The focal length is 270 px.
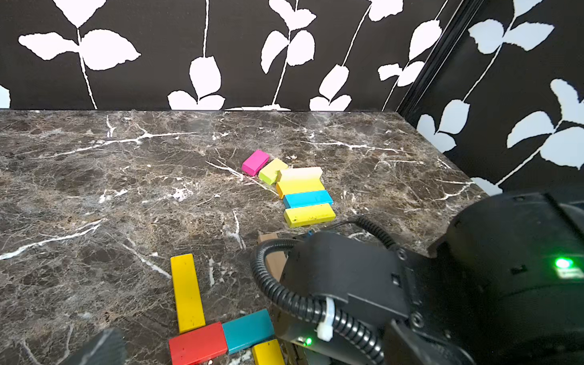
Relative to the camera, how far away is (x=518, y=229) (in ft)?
0.449

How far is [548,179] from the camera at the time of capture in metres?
0.695

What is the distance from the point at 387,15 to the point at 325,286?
2.475ft

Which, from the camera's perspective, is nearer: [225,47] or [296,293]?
[296,293]

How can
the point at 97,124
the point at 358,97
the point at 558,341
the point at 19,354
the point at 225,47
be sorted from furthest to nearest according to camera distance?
the point at 358,97, the point at 225,47, the point at 97,124, the point at 19,354, the point at 558,341

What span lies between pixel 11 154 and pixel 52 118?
107mm

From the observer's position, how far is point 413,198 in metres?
0.622

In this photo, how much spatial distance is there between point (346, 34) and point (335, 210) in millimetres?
437

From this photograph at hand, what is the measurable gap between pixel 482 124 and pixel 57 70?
1002 millimetres

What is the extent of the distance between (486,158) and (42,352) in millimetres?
957

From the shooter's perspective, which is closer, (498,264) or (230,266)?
(498,264)

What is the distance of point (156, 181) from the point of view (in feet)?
1.411

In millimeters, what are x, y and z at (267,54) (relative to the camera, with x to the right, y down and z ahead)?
(-63, -285, 642)

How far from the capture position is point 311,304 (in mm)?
140

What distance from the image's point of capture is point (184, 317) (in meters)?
0.294

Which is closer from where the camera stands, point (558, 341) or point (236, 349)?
point (558, 341)

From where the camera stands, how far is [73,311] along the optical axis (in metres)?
0.269

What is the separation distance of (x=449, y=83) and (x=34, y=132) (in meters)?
1.017

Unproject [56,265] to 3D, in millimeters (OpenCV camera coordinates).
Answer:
(-293, 97, 292)

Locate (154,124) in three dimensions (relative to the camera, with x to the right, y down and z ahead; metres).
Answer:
(-0.289, -0.114, 0.528)

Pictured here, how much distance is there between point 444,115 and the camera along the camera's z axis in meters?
0.873

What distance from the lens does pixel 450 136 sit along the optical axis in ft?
2.834

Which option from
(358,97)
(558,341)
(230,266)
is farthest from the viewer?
(358,97)
